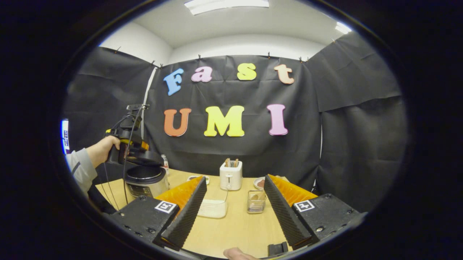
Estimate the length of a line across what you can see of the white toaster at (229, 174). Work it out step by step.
Actual size: about 12.8 cm
Endpoints: (219, 174), (242, 174)
Size in pixels = 242 - 219 = 23 px
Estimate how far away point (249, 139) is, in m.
0.983
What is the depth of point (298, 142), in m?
0.911
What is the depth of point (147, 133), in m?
1.022
